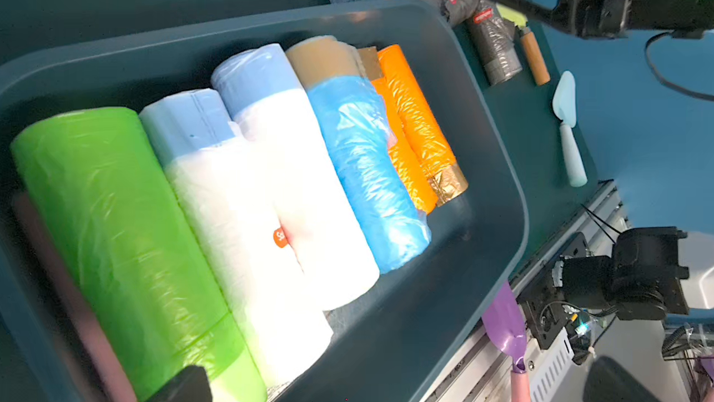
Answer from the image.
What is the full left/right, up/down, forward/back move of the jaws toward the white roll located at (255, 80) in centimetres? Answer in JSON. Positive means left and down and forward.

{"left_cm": 7.7, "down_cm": -3.0, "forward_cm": 13.9}

